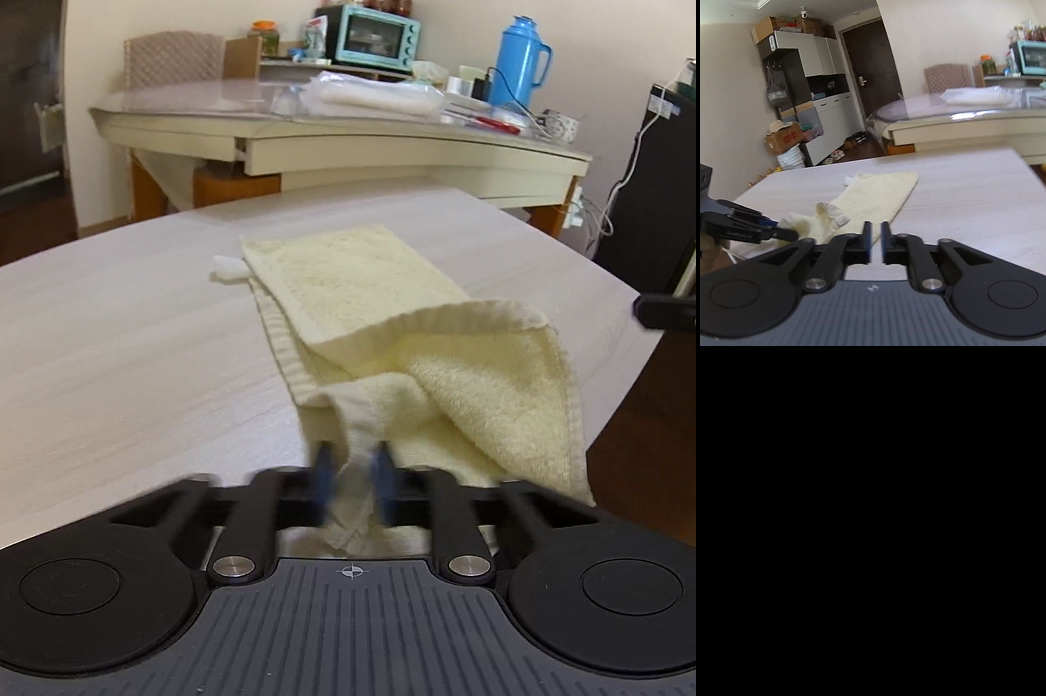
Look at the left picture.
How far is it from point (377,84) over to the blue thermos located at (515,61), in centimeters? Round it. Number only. 70
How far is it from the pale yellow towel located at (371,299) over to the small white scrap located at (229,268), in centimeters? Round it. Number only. 11
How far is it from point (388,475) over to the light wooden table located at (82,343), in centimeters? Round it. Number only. 20
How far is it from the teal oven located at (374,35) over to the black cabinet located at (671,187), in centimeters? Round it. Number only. 142
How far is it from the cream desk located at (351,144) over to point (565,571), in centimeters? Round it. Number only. 47
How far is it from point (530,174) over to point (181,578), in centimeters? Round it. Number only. 86
